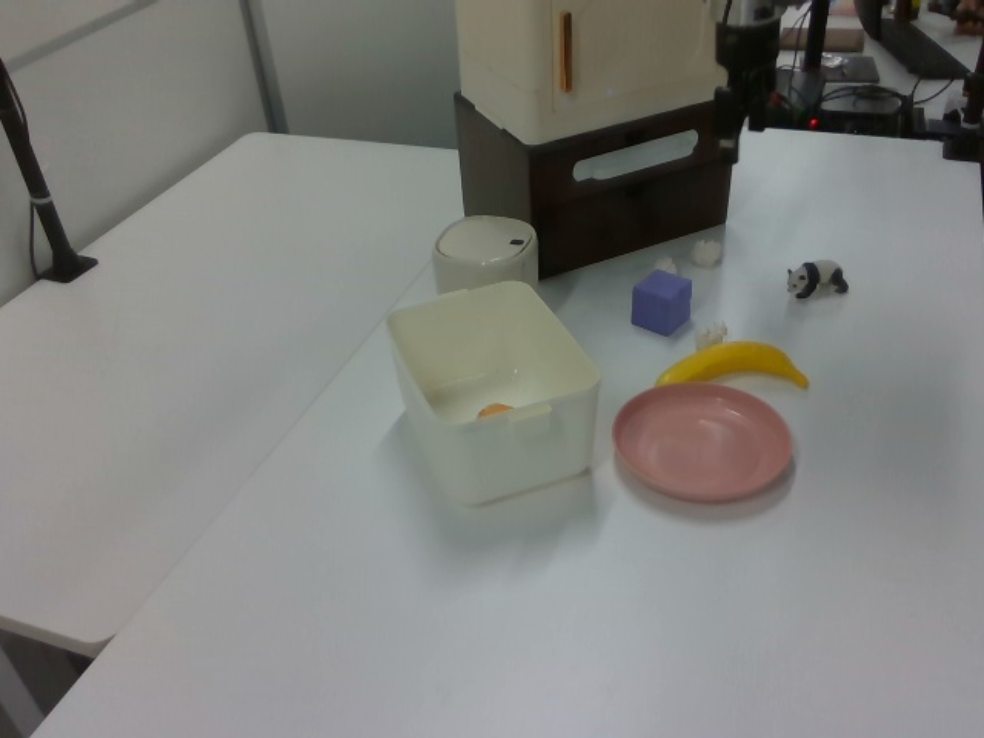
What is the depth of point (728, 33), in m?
1.10
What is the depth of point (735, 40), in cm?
110.0
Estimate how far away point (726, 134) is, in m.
1.13
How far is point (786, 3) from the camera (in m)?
0.95
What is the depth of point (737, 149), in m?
1.16
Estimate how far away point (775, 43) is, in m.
1.10
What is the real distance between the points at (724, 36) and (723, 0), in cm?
4.4
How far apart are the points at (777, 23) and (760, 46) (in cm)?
3.8
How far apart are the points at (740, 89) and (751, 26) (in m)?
0.07
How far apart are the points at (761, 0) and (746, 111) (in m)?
0.13
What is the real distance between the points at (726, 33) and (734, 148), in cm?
13.9
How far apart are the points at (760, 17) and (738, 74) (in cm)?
7.2
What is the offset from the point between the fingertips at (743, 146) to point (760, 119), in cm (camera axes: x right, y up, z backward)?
2.5, 3.9, -1.2
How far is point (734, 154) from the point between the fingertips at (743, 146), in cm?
5.1
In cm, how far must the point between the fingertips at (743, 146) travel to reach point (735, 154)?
5.2
